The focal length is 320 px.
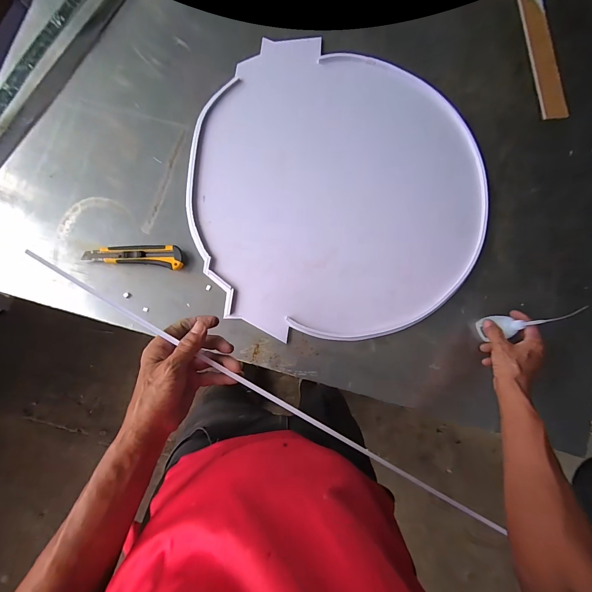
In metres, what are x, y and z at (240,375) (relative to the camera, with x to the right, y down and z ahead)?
(-0.067, 0.097, 0.386)

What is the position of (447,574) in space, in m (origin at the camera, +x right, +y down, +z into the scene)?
(0.615, 1.134, 1.300)

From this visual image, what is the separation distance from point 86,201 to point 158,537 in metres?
0.533

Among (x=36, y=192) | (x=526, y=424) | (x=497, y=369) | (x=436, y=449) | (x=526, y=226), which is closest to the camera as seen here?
(x=526, y=424)

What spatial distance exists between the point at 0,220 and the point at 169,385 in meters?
0.486

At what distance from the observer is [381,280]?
577 mm

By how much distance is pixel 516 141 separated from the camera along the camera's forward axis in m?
0.663

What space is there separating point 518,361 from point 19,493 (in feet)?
6.078

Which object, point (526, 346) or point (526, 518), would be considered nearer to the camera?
point (526, 518)

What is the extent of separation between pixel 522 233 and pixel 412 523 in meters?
1.220

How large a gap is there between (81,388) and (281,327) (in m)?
1.078

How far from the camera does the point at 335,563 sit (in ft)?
0.732

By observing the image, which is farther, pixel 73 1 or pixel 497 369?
pixel 73 1

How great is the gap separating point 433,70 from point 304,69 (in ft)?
0.947

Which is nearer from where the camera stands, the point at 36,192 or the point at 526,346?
the point at 526,346

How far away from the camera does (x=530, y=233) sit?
640mm

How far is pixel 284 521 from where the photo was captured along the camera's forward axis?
0.260 meters

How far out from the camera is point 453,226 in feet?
1.926

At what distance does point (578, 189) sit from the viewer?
0.651 m

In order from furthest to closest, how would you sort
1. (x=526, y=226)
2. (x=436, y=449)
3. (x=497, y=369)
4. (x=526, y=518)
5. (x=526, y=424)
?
1. (x=436, y=449)
2. (x=526, y=226)
3. (x=497, y=369)
4. (x=526, y=424)
5. (x=526, y=518)

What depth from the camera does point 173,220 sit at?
0.566 m

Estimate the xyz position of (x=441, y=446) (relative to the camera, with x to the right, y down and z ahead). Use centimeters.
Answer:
(58.4, 60.3, 127.9)

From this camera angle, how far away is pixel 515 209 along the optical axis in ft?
2.078
